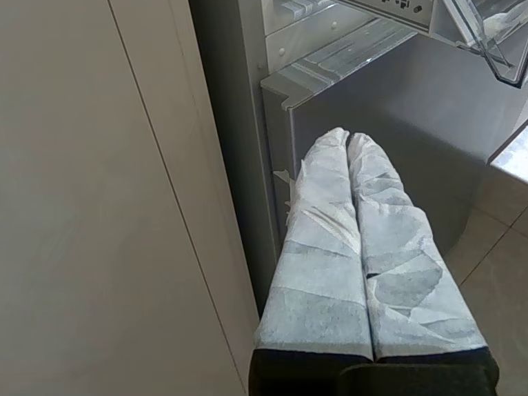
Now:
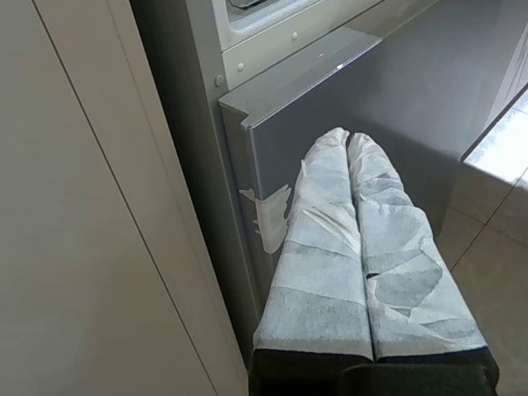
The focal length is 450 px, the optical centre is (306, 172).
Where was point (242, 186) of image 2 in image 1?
[277, 167]
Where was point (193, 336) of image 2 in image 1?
[220, 312]
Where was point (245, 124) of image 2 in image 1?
[285, 105]
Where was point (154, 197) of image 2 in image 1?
[194, 172]
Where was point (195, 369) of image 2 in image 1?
[220, 344]
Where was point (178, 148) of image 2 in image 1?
[218, 128]
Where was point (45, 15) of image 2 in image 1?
out of view
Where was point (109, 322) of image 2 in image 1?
[146, 289]
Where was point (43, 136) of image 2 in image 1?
[101, 105]
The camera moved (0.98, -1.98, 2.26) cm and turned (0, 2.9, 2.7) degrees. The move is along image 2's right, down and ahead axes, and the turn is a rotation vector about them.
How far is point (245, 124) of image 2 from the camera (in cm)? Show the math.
In image 1: (285, 105)
Lens distortion: small
Without the rotation = (285, 105) rotated by (0, -2.9, -2.7) degrees = (259, 106)
Parallax in y = 106 - 124 = -18 px
Pixels from centre = 106 - 172 = -66 px
Depth = (focal length · move down - pixels from centre · move ahead) / parallax = (450 · (-1.98) - (-66) · 2.26) / (-18) = (-891 - (-149.16)) / (-18) = -741.84 / (-18) = 41.2 cm
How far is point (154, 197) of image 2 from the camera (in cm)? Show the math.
In image 1: (194, 172)
Lens distortion: small
Without the rotation = (194, 172) rotated by (0, -2.9, -2.7) degrees = (170, 178)
Parallax in y = 178 - 197 = -19 px
Pixels from centre = 178 - 172 = 6 px
Depth = (focal length · move down - pixels from centre · move ahead) / parallax = (450 · (-1.98) - 6 · 2.26) / (-19) = (-891 - 13.56) / (-19) = -904.56 / (-19) = 47.6 cm
